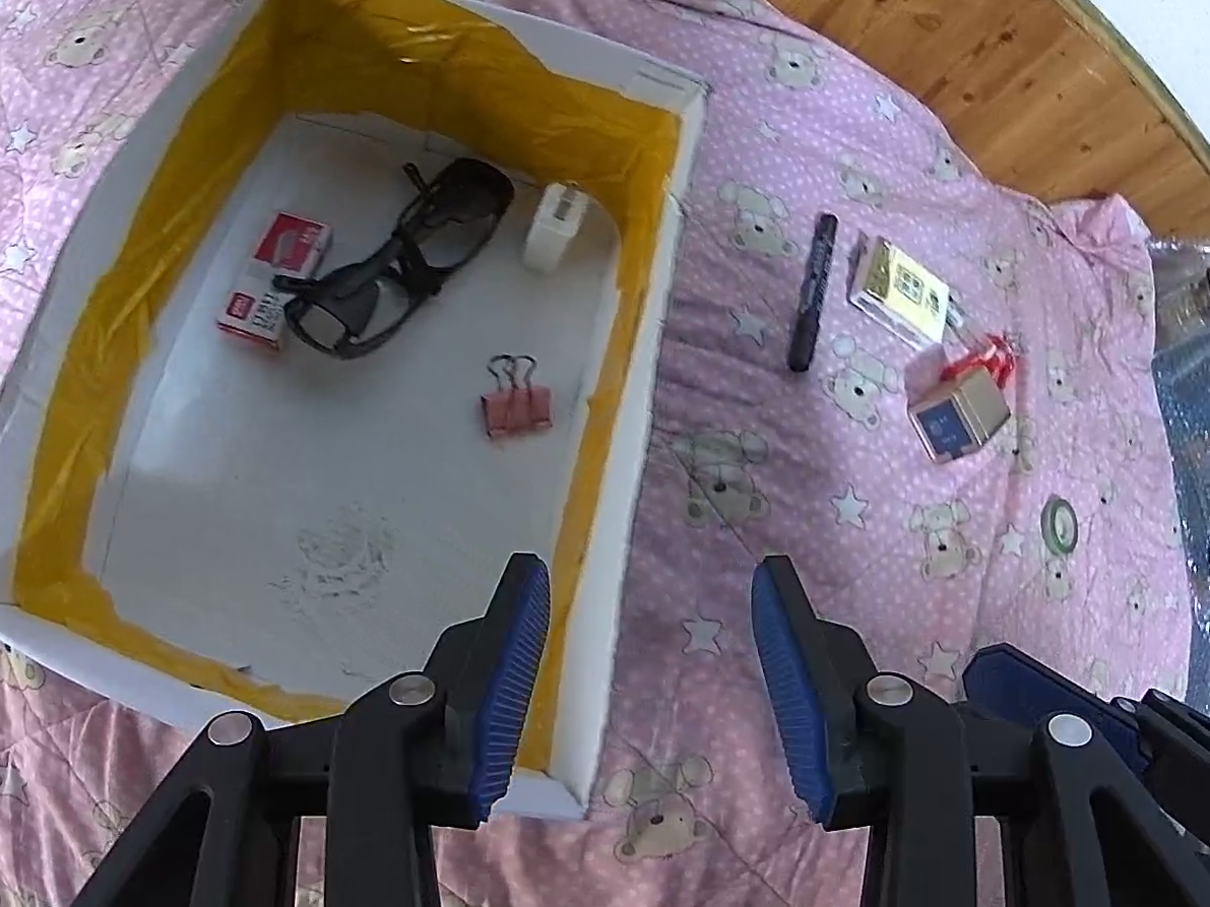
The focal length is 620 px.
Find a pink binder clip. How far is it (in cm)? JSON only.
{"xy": [521, 406], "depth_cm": 30.6}
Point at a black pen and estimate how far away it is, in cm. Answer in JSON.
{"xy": [814, 282], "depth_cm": 40.1}
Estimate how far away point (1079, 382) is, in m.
0.517
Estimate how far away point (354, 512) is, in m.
0.266
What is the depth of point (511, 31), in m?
0.250
